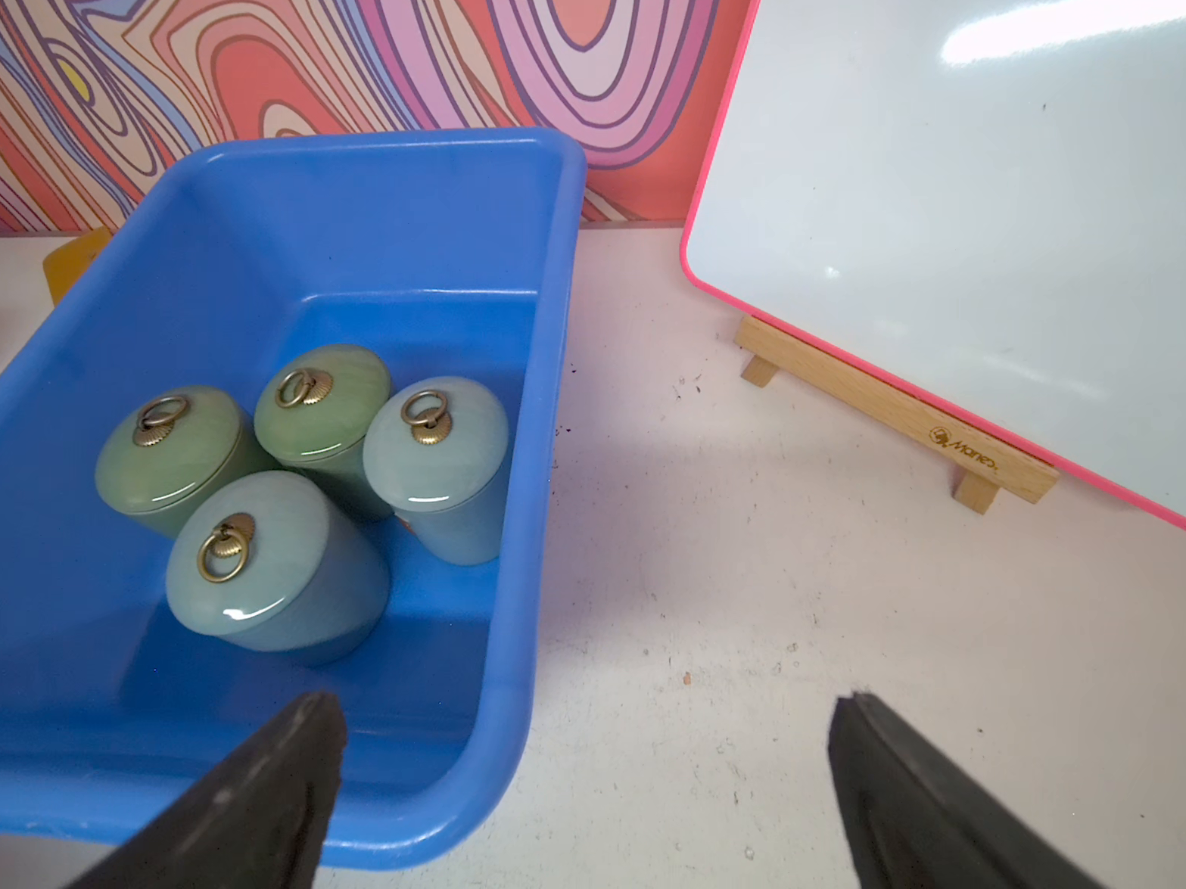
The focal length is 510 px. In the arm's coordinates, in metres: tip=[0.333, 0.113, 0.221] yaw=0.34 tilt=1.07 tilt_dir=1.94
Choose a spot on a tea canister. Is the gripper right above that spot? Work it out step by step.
Tea canister: pixel (274, 569)
Where the gripper would land: (623, 783)
Error right in the image ≈ -0.164 m
Error up in the image ≈ 0.076 m
Image right, in the arm's axes = (cos(yaw), sin(yaw)) = (cos(0.34), sin(0.34)) = (0.943, 0.333)
Image up, in the arm's axes = (-sin(yaw), cos(yaw)) = (-0.333, 0.943)
Move = error right × image right + error up × image up = -0.164 × (0.943, 0.333) + 0.076 × (-0.333, 0.943) = (-0.180, 0.017) m
Goal = tip + move = (0.333, 0.113) + (-0.180, 0.017) = (0.153, 0.130) m
Distance to move = √((-0.180)² + 0.017²) = 0.181 m
Lined up (within 0.02 m)? 0.181 ≥ 0.02, so no
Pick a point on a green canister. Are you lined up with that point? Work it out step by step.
Green canister: pixel (319, 402)
Where the gripper would land: (623, 783)
Error right in the image ≈ -0.167 m
Error up in the image ≈ 0.166 m
Image right, in the arm's axes = (cos(yaw), sin(yaw)) = (cos(0.34), sin(0.34)) = (0.943, 0.333)
Image up, in the arm's axes = (-sin(yaw), cos(yaw)) = (-0.333, 0.943)
Move = error right × image right + error up × image up = -0.167 × (0.943, 0.333) + 0.166 × (-0.333, 0.943) = (-0.213, 0.101) m
Goal = tip + move = (0.333, 0.113) + (-0.213, 0.101) = (0.120, 0.214) m
Distance to move = √((-0.213)² + 0.101²) = 0.236 m
Lined up (within 0.02 m)? 0.236 ≥ 0.02, so no
